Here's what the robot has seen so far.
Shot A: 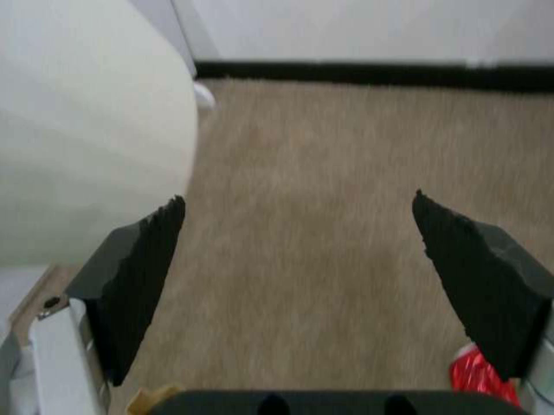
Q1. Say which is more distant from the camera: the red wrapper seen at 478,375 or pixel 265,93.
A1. pixel 265,93

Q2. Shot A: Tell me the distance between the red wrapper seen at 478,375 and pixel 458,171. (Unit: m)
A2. 0.326 m

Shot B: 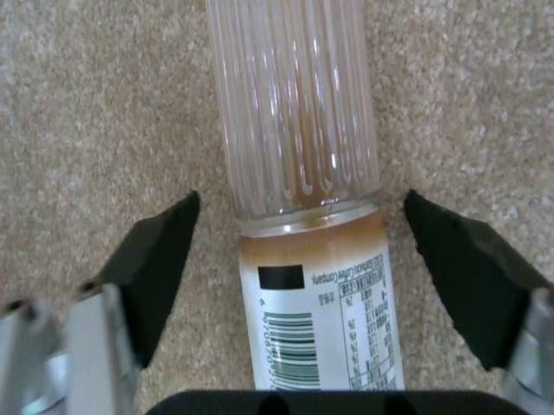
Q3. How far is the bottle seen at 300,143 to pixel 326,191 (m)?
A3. 0.014 m

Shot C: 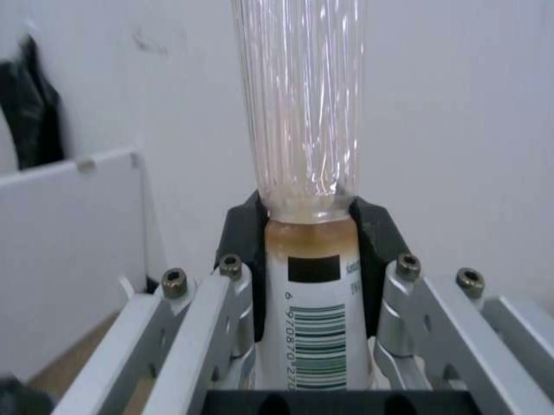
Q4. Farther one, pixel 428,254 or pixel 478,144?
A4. pixel 428,254

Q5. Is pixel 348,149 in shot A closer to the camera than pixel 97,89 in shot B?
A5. no

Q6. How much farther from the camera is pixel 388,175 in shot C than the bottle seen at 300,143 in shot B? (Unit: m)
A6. 0.539 m

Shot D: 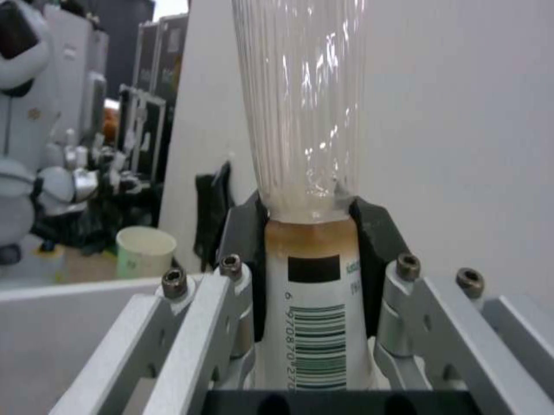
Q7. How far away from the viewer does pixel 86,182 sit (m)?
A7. 1.011 m

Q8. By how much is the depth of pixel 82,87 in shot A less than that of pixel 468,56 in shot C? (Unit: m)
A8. 0.335 m

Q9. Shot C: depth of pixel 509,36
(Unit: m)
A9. 0.486 m

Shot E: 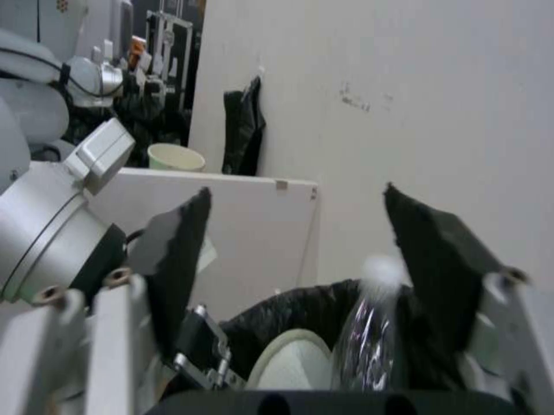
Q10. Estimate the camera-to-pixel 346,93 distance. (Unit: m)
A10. 0.947 m

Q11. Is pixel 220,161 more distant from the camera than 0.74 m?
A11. yes

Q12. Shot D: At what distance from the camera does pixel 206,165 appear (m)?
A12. 1.561 m

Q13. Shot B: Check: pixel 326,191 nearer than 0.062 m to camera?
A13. no

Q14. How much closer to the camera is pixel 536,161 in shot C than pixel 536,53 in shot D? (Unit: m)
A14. 0.081 m

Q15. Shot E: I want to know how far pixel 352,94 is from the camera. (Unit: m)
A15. 0.925 m

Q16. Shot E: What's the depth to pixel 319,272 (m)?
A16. 1.033 m

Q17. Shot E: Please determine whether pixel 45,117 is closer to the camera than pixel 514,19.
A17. no

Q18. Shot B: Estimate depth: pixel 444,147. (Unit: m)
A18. 0.122 m

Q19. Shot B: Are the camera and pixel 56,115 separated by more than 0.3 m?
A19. no

